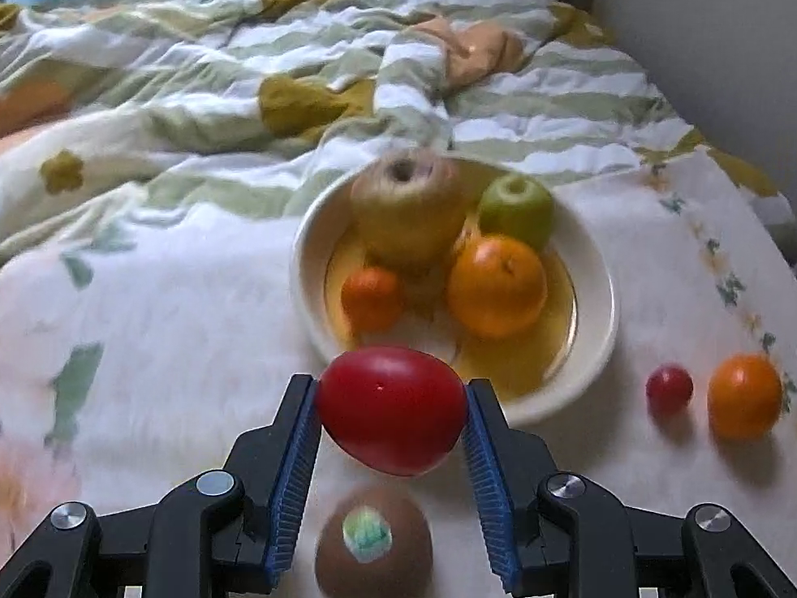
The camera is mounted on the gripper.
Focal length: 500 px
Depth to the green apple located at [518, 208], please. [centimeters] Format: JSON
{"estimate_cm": 30.1}

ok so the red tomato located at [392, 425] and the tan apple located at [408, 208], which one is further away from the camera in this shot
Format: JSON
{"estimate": "tan apple"}

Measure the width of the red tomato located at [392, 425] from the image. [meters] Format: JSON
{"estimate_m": 0.034}

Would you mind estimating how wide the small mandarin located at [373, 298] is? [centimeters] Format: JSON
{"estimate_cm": 3.6}

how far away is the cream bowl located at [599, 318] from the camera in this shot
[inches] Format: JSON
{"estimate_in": 11.2}

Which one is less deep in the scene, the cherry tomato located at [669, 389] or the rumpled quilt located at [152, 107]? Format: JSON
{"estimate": "cherry tomato"}

